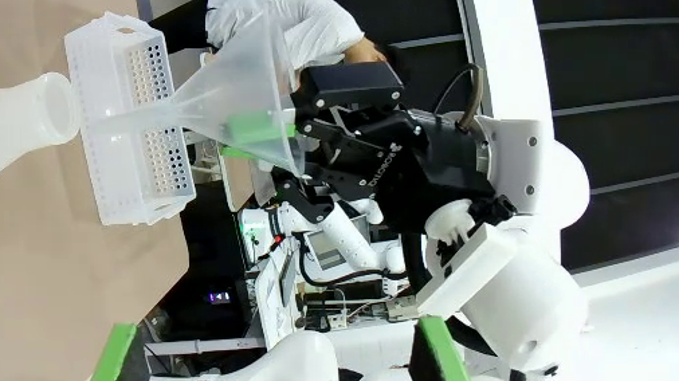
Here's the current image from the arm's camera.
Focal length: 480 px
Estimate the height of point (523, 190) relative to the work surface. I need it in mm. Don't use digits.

four hundred fifty millimetres

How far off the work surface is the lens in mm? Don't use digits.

three hundred forty-six millimetres

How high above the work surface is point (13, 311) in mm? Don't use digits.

zero millimetres

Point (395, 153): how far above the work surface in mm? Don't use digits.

three hundred seventy-two millimetres

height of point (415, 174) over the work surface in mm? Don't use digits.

three hundred eighty-one millimetres

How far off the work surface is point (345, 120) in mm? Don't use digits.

three hundred forty-three millimetres

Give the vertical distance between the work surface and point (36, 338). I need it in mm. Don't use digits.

zero millimetres

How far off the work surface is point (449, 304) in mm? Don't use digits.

three hundred eighty-eight millimetres

